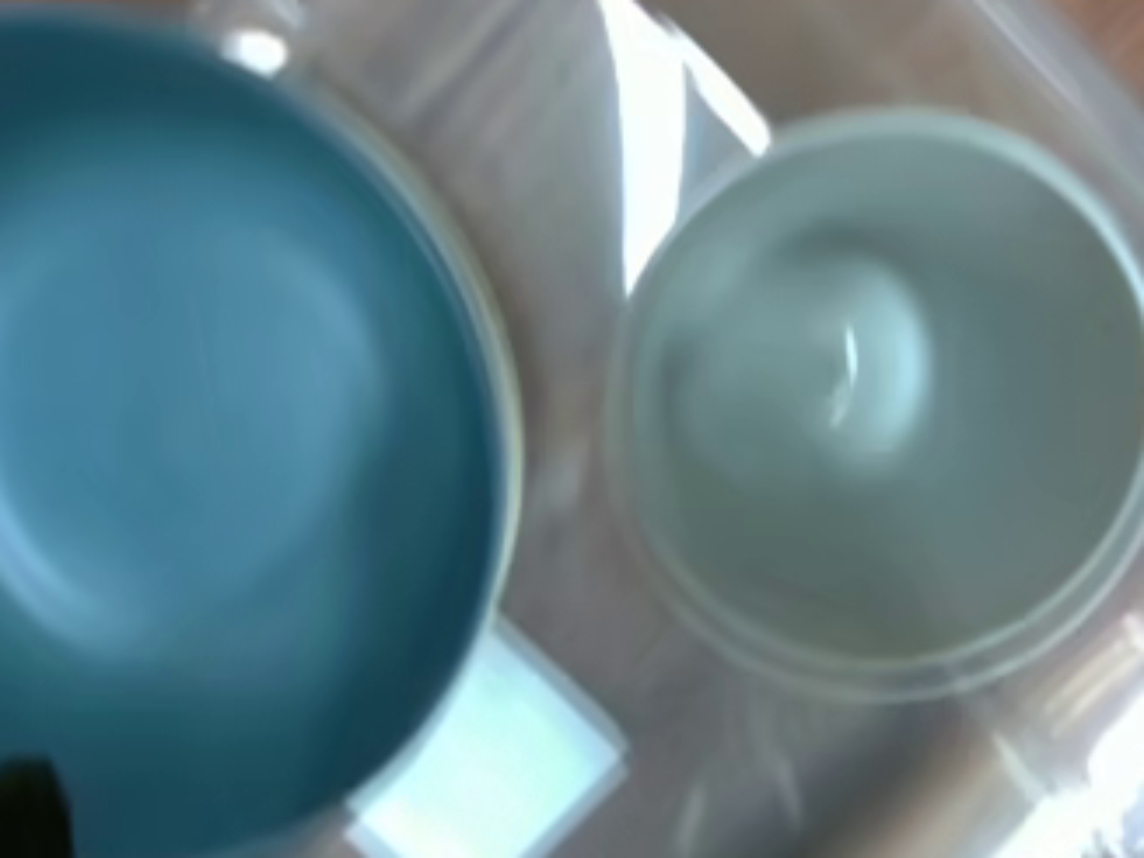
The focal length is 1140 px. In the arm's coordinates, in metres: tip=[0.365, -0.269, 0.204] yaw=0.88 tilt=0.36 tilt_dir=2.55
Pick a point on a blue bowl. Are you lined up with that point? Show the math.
Blue bowl: at (68, 429)
Where the gripper would land: (664, 463)
Gap right in the image ≈ -0.146 m
Gap up in the image ≈ 0.010 m
Image right, in the arm's axes = (cos(yaw), sin(yaw)) = (cos(0.88), sin(0.88)) = (0.637, 0.771)
Image up, in the arm's axes = (-sin(yaw), cos(yaw)) = (-0.771, 0.637)
Move = gap right · image right + gap up · image up = -0.146 · (0.637, 0.771) + 0.010 · (-0.771, 0.637) = (-0.101, -0.106) m
Goal = tip + move = (0.365, -0.269) + (-0.101, -0.106) = (0.264, -0.375) m
Distance to move = √((-0.101)² + (-0.106)²) = 0.146 m
Lined up (within 0.02 m)? 0.146 ≥ 0.02, so no
